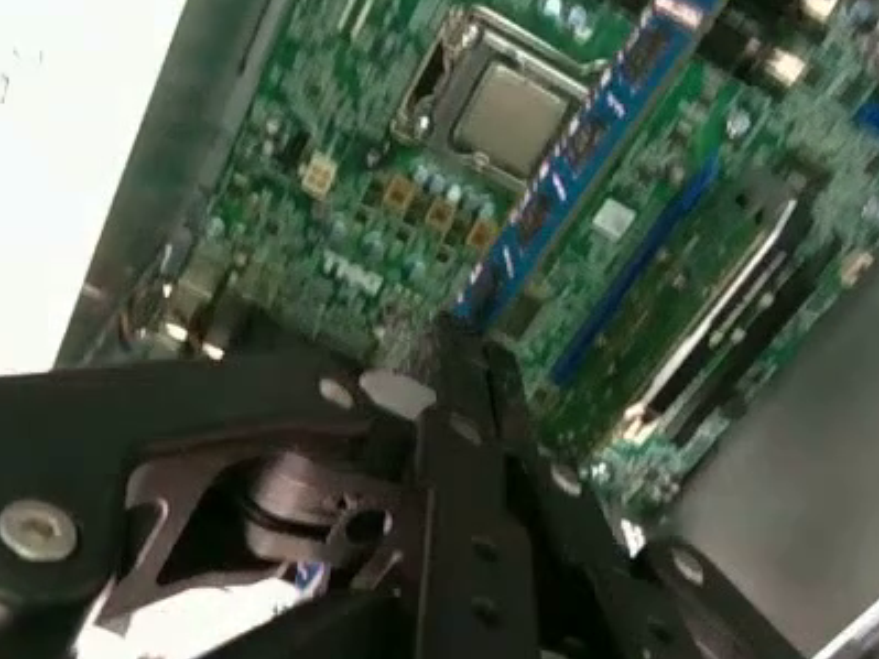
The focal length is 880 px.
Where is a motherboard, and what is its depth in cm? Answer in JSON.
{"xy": [492, 40], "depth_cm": 30.8}
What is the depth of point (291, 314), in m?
0.372
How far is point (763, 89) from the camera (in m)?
0.308
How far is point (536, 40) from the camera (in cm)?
30.8
